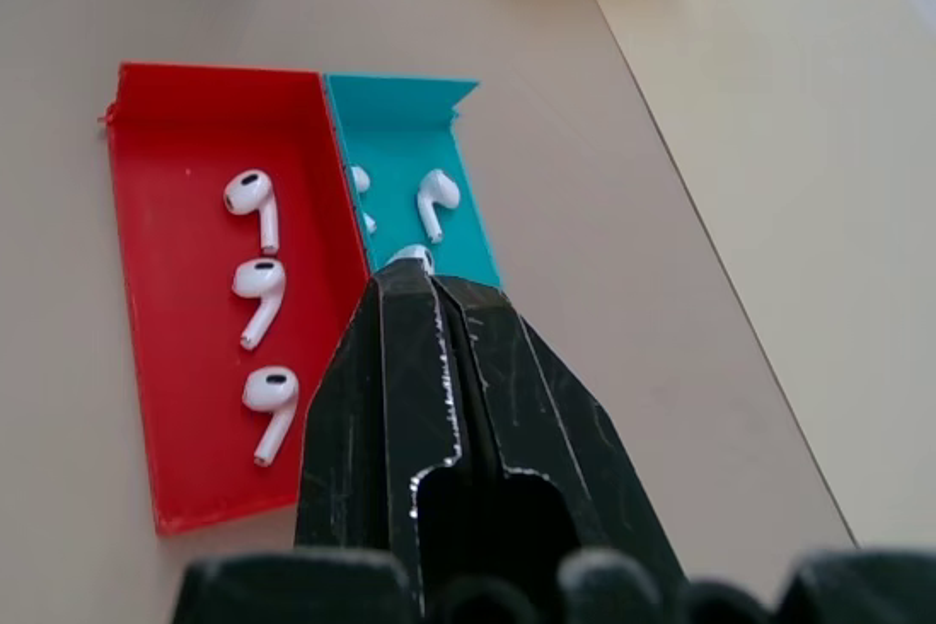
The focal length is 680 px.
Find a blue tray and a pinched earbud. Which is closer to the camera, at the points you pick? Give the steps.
Blue tray: pixel (392, 120), depth ≈ 29.2 cm
Pinched earbud: pixel (260, 278), depth ≈ 23.0 cm
Comparison: 23.0 < 29.2
Answer: pinched earbud
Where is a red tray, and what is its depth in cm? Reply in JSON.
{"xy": [188, 128], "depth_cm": 25.5}
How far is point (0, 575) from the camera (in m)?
0.18
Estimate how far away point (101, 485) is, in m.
0.20
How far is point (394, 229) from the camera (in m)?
0.27
